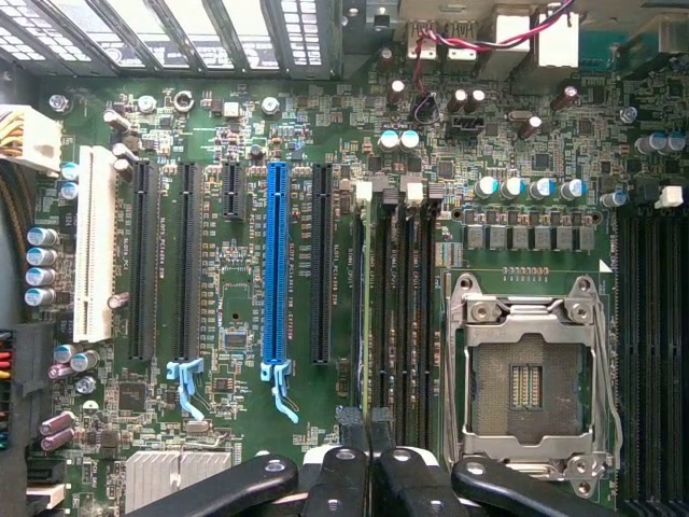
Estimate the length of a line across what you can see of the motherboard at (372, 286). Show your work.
True size ≈ 27.4 cm
Opposite edges: (31, 292), (618, 282)
Size in pixels = √((618 − 31)² + (292 − 282)²) = 587 px
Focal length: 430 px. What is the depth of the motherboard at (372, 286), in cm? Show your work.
Depth = focal length × true size / size in pixels = 430 × 27.4 / 587 = 20.1 cm
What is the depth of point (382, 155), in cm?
20.2
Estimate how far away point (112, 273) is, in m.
0.20
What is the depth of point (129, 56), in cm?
18.6
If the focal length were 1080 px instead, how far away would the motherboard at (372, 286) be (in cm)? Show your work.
Depth = focal length × true size / size in pixels = 1080 × 27.4 / 587 = 50.4 cm
